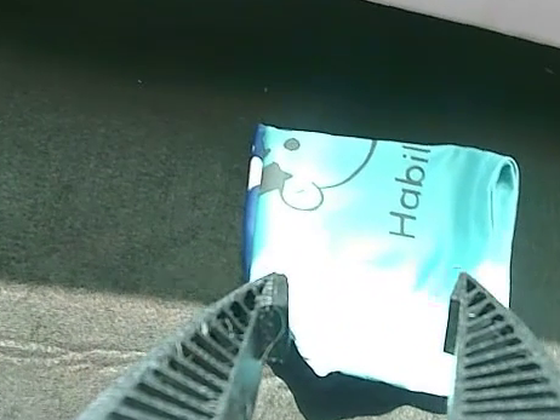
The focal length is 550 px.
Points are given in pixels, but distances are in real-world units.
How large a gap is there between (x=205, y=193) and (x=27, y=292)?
123 mm

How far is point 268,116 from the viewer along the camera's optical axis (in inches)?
15.97

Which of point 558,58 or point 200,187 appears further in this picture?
point 558,58

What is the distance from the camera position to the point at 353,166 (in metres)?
0.366

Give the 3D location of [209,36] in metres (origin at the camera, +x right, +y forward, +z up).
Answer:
(-0.054, 0.421, 0.132)

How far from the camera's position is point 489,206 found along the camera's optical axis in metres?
0.347

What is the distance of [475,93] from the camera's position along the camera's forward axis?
1.472 feet

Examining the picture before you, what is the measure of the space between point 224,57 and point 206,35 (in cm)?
2.3

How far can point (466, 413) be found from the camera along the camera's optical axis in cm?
8.9

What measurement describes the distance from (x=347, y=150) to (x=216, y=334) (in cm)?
27.1

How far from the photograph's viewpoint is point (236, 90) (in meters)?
0.409

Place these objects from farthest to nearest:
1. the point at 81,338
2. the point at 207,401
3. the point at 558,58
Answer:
the point at 558,58
the point at 81,338
the point at 207,401

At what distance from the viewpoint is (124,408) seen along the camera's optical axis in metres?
0.091

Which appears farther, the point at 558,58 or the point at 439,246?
the point at 558,58

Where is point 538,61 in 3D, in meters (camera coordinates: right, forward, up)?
(0.227, 0.474, 0.131)

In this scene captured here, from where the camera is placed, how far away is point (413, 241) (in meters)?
0.353

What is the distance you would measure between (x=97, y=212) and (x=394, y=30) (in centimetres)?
27.8
